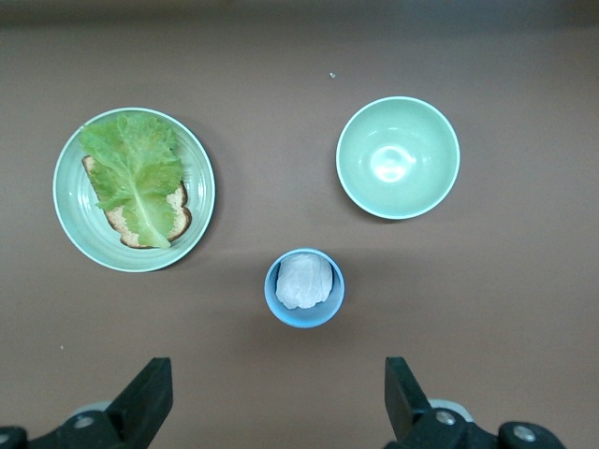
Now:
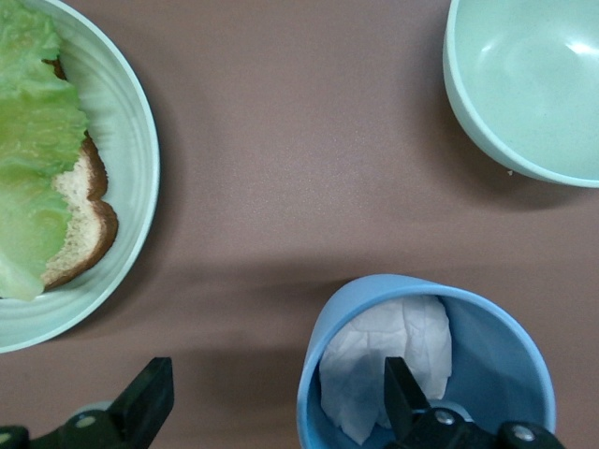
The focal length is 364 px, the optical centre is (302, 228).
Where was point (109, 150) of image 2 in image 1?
[189, 183]
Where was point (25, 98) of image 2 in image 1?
[161, 164]
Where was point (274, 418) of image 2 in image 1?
[259, 312]
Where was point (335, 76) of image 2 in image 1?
[297, 154]
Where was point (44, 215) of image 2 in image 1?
[164, 213]
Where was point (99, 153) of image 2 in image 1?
[184, 184]
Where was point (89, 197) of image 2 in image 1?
[181, 206]
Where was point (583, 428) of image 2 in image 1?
[399, 324]
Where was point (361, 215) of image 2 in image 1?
[305, 221]
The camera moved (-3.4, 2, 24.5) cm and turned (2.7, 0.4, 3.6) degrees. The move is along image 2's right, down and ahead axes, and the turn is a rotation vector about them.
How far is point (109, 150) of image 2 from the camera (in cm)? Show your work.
Same point in image 1: (189, 183)
Lens distortion: small
Without the rotation = (189, 183) rotated by (-2.7, -0.4, -3.6) degrees = (185, 207)
Shift in x = 185 - 109 = 76 px
Pixels from centre = 185 - 302 = -117 px
Depth = (focal length * move right - pixels from centre * move ahead) / shift = (364 * (-3.4) - (-117) * 24.5) / 76 = (-1237.6 - (-2866.5)) / 76 = 1628.9 / 76 = 21.4 cm
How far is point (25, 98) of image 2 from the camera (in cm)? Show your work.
Same point in image 1: (161, 164)
Lens distortion: small
Without the rotation = (161, 164) rotated by (-2.7, -0.4, -3.6) degrees = (156, 190)
Shift in x = 156 - 25 = 131 px
Pixels from centre = 156 - 302 = -146 px
Depth = (focal length * move right - pixels from centre * move ahead) / shift = (364 * (-3.4) - (-146) * 24.5) / 131 = (-1237.6 - (-3577)) / 131 = 2339.4 / 131 = 17.9 cm
